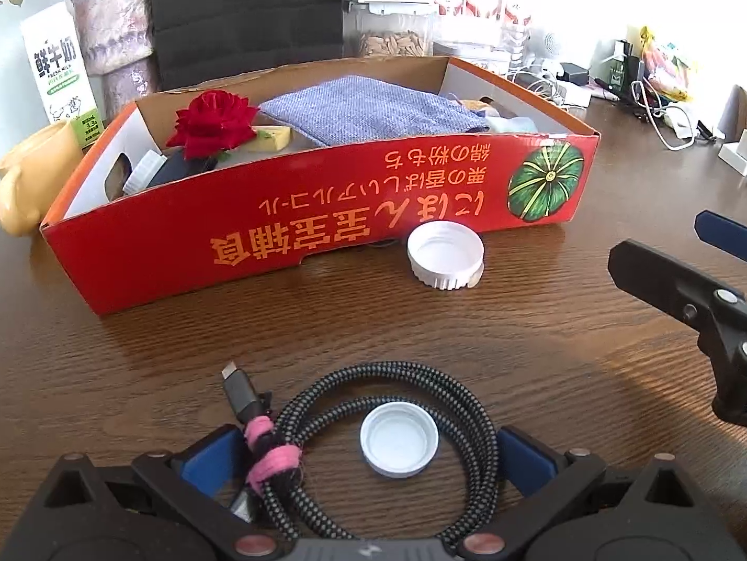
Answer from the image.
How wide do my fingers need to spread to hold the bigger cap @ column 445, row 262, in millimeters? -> roughly 42 mm
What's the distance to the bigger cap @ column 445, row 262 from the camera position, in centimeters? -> roughly 20.6 cm
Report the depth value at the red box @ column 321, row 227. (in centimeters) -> roughly 19.9 cm
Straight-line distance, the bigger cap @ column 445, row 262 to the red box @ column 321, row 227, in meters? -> roughly 0.069 m
